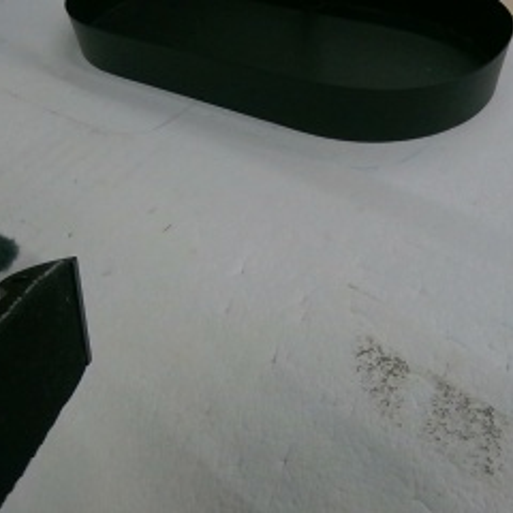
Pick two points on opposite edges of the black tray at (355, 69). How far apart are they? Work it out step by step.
Real span ≈ 23.3 cm
Edge pixels: (103, 70), (499, 70)
Apparent span = 499 - 103 = 396 px
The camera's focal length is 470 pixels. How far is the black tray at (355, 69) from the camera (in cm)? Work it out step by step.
Depth = focal length · real span / apparent span = 470 · 23.3 / 396 = 27.7 cm
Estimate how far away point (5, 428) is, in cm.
6.6
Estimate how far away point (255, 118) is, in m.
0.258
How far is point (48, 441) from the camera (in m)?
0.147
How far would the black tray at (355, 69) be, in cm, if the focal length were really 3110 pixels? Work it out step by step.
Depth = focal length · real span / apparent span = 3110 · 23.3 / 396 = 183.0 cm
